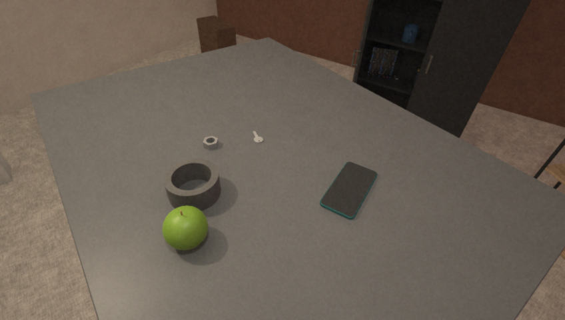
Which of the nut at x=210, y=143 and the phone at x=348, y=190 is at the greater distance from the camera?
the nut
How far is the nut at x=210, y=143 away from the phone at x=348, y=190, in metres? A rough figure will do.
around 0.35 metres
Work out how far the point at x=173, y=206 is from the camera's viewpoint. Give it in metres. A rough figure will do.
around 0.59 metres
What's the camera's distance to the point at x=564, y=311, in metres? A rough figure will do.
around 1.31 metres
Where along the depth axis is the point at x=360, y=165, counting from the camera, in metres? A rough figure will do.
around 0.69 metres
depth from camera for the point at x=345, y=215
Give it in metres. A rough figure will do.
around 0.59 metres
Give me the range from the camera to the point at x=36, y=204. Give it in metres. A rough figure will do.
around 1.65 metres
